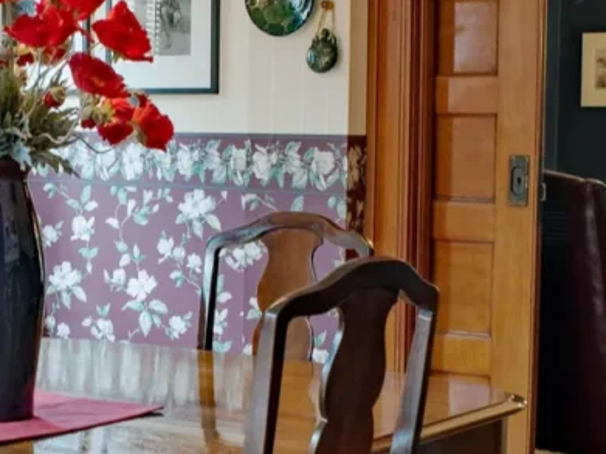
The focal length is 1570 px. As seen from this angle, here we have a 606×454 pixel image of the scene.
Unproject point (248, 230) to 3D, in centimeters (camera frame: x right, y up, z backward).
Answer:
(-11, -1, -317)

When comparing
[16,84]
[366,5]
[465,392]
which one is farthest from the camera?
[366,5]

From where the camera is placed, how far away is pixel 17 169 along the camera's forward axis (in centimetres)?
225

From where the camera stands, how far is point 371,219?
4645 mm

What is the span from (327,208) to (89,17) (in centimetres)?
242

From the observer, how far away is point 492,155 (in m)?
4.58

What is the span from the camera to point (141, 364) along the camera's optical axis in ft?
9.56

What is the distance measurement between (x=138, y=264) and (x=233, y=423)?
9.05 ft

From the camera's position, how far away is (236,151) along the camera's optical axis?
4.81 meters

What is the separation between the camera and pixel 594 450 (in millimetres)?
4767

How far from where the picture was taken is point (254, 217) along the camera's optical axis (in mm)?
4854

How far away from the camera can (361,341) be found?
2.02 metres

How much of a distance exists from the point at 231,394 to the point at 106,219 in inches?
103

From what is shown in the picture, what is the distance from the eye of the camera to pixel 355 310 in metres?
1.99

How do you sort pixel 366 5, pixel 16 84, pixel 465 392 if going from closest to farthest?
pixel 16 84 < pixel 465 392 < pixel 366 5

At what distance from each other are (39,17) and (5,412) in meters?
0.58

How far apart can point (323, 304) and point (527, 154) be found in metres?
2.68

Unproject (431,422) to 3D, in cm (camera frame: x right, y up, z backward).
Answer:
(19, -29, -245)

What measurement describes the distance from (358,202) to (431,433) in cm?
224

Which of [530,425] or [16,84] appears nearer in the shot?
[16,84]

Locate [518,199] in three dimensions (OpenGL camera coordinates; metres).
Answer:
(0.60, 0.08, -4.53)

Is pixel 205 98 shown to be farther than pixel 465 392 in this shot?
Yes
